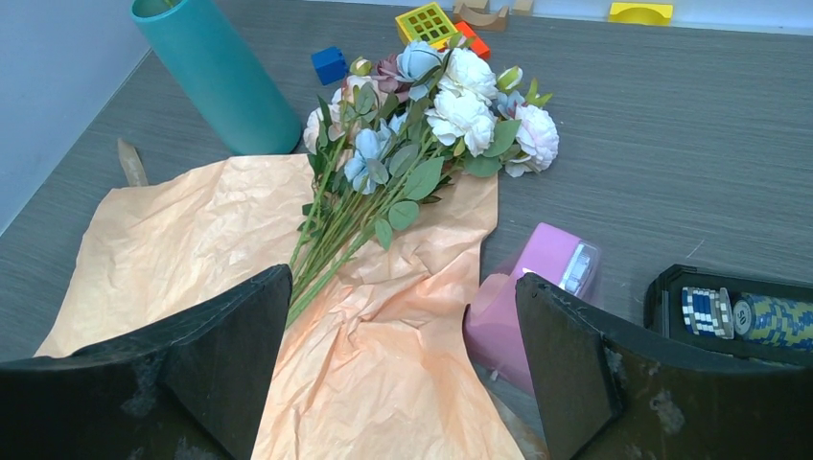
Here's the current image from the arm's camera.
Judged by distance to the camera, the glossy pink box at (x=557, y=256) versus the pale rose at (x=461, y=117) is closer.
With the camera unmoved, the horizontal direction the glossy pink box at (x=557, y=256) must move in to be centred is left.
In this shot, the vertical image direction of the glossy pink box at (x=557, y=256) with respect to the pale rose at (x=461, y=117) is down.
